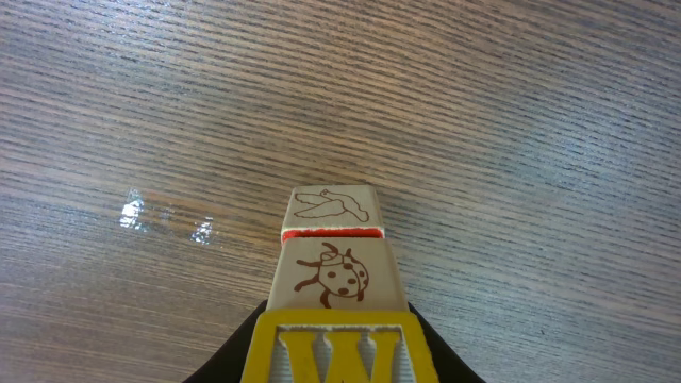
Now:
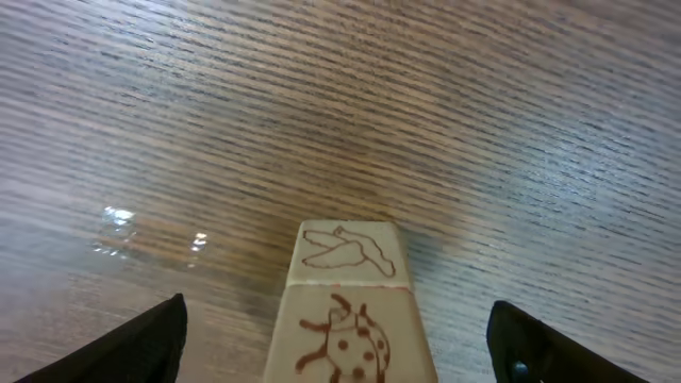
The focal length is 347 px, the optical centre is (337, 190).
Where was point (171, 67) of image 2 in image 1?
[179, 66]
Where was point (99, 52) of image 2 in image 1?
[119, 57]
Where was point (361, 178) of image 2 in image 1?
[342, 151]
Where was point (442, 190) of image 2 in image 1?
[410, 158]
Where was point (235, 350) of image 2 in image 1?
[244, 309]
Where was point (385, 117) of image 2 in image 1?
[358, 99]
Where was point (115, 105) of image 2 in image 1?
[134, 100]
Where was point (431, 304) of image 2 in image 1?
[409, 259]
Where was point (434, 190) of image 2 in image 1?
[404, 159]
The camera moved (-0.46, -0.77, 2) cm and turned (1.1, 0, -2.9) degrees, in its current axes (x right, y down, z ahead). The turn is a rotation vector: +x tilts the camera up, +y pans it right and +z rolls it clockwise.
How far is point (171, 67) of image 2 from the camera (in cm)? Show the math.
In image 1: (179, 66)
Lens distortion: small
Without the rotation = (179, 66) rotated by (-1.1, 0, 2.9) degrees = (186, 66)
Shift in x = 186 - 171 = 15 px
Pixels from centre = 186 - 337 = -151 px
Depth = (focal length * move right - pixels from centre * move ahead) / shift = (347 * (-0.46) - (-151) * 2) / 15 = (-159.62 - (-302)) / 15 = 142.38 / 15 = 9.5 cm
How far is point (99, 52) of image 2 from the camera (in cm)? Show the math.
In image 1: (119, 57)
Lens distortion: small
Without the rotation = (119, 57) rotated by (-1.1, 0, 2.9) degrees = (127, 54)
Shift in x = 127 - 99 = 28 px
Pixels from centre = 127 - 337 = -210 px
Depth = (focal length * move right - pixels from centre * move ahead) / shift = (347 * (-0.46) - (-210) * 2) / 28 = (-159.62 - (-420)) / 28 = 260.38 / 28 = 9.3 cm
